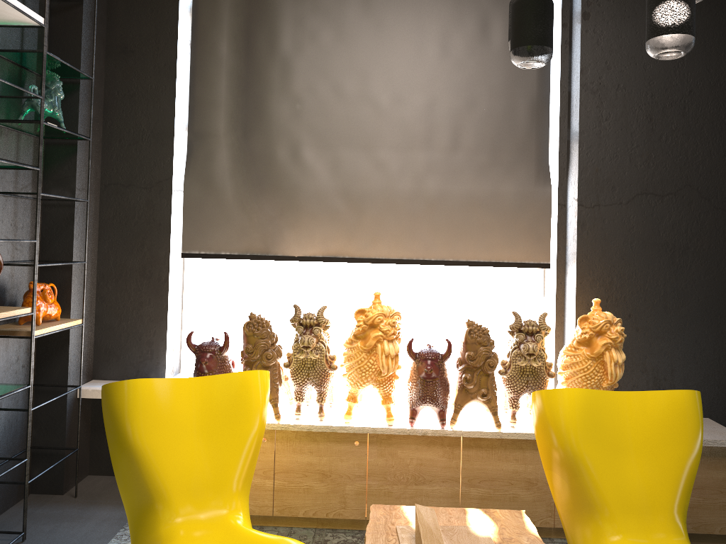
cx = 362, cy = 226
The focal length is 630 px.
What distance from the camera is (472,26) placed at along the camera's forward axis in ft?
12.2

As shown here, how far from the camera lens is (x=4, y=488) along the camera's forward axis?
3180 millimetres

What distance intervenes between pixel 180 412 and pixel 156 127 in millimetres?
1962

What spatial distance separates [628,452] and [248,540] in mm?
1426

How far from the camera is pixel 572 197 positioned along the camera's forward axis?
3549 mm

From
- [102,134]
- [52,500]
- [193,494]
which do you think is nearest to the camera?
[193,494]

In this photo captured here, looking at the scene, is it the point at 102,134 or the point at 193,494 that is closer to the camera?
the point at 193,494

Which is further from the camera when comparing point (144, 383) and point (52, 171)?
point (52, 171)

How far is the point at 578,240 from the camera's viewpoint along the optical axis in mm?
3450

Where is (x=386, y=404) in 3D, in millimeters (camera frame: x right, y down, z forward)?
(116, 867, 3061)

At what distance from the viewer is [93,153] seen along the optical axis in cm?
367

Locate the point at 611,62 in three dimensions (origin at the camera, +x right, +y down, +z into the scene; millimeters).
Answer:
(1376, -908, 3472)

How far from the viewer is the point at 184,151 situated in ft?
13.0

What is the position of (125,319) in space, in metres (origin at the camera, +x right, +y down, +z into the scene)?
(-1.41, 0.55, 3.73)

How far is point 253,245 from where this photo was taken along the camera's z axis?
3731 mm

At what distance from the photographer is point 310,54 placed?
3731 mm

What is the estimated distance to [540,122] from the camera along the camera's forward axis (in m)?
3.71

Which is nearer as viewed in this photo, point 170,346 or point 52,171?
point 52,171

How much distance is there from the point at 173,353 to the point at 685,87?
334cm

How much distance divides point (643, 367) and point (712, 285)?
585mm

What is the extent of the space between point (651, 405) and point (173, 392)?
6.01 ft

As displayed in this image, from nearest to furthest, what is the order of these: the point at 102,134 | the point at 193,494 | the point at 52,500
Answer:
the point at 193,494
the point at 52,500
the point at 102,134

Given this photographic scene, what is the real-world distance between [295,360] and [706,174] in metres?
2.44
